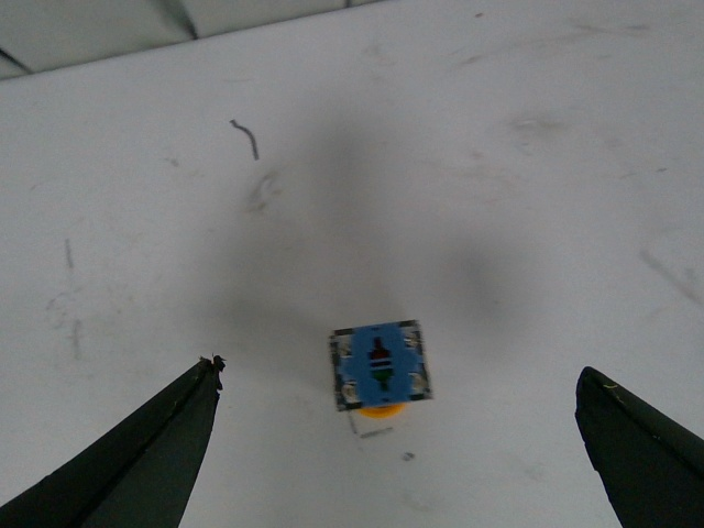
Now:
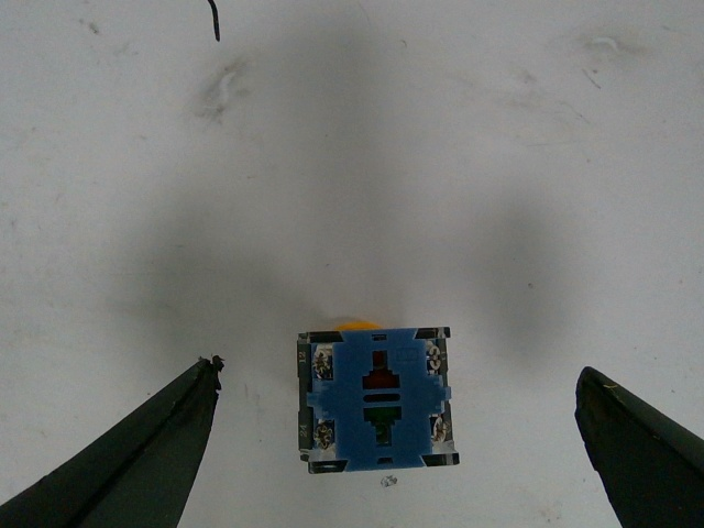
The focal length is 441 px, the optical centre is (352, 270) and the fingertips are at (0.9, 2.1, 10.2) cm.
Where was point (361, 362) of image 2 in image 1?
[367, 344]
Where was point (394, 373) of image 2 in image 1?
[386, 349]
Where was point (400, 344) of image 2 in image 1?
[389, 332]
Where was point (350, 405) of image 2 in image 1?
[362, 369]
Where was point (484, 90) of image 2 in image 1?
[445, 168]
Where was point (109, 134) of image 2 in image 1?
[189, 231]
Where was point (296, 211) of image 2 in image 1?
[320, 268]
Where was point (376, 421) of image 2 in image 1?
[381, 381]
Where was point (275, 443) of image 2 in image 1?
[323, 435]
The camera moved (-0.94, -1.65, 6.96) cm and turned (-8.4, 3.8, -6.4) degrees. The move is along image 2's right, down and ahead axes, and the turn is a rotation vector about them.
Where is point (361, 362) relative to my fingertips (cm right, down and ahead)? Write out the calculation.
In image 1: (367, 344)
Lens distortion: small
Corrected for the turn = (367, 344) rotated by (8.4, -3.8, 6.4) degrees = (333, 278)
Parallax in y = 278 - 362 = -84 px
Pixels from centre = 278 - 270 = 8 px
Depth = (focal length * move down - pixels from centre * move ahead) / parallax = (441 * (-1.65) - 8 * 6.96) / (-84) = (-727.65 - 55.68) / (-84) = -783.33 / (-84) = 9.3 cm
Right of the camera = (x - centre x) * depth / focal length = (361 - 352) * 9.3 / 441 = 0.2 cm
Down from the camera = (y - centre y) * depth / focal length = (362 - 270) * 9.3 / 441 = 1.9 cm
From the fingertips = (right, down, depth) - fingertips = (0.2, 1.9, 9.3) - (0.9, 2.1, 10.2) = (-0.7, -0.2, -0.9) cm
Between the fingers? yes
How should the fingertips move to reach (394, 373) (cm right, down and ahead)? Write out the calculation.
In image 1: (386, 349)
Lens distortion: small
Corrected for the turn = (386, 349) rotated by (8.4, -3.8, 6.4) degrees = (351, 285)
Parallax in y = 285 - 373 = -88 px
Pixels from centre = 285 - 270 = 15 px
Depth = (focal length * move down - pixels from centre * move ahead) / parallax = (441 * (-1.65) - 15 * 6.96) / (-88) = (-727.65 - 104.4) / (-88) = -832.05 / (-88) = 9.5 cm
Right of the camera = (x - centre x) * depth / focal length = (394 - 352) * 9.5 / 441 = 0.9 cm
Down from the camera = (y - centre y) * depth / focal length = (373 - 270) * 9.5 / 441 = 2.2 cm
From the fingertips = (right, down, depth) - fingertips = (0.9, 2.2, 9.5) - (0.9, 2.1, 10.2) = (0.0, 0.1, -0.7) cm
Between the fingers? yes
